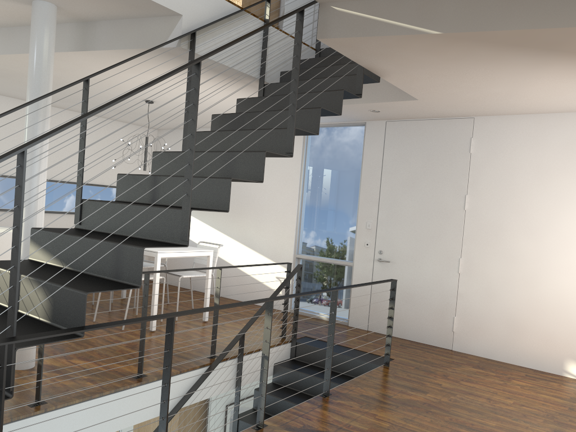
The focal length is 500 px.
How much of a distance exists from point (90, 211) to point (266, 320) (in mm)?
1117

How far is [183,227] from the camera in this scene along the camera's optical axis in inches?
88.4

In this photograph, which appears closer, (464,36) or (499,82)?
(464,36)

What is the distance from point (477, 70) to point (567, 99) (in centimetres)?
103

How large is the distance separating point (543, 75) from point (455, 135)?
4.90ft

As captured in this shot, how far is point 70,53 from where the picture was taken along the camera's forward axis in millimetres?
3628

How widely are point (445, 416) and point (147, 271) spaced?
2.11 metres

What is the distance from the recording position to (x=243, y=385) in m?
4.09

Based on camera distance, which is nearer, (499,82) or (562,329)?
(499,82)

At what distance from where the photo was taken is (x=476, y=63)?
3097mm

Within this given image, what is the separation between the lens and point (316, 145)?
18.8ft

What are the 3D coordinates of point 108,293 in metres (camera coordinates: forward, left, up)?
(6.06, 2.18, -0.79)

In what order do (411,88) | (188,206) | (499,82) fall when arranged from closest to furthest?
(188,206), (499,82), (411,88)

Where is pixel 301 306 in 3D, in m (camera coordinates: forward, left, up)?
(5.86, -0.16, -0.91)

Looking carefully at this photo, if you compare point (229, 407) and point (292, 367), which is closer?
point (292, 367)

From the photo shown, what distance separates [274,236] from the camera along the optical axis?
5985mm

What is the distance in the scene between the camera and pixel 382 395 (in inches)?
132

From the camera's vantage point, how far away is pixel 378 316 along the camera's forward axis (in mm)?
5162

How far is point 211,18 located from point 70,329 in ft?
8.15

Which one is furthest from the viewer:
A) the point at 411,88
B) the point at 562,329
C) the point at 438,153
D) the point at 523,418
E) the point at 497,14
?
the point at 438,153

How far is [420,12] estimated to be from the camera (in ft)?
8.83

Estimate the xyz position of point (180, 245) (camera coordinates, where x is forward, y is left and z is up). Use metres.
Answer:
(2.25, 0.49, -0.07)

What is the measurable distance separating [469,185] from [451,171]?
8.8 inches
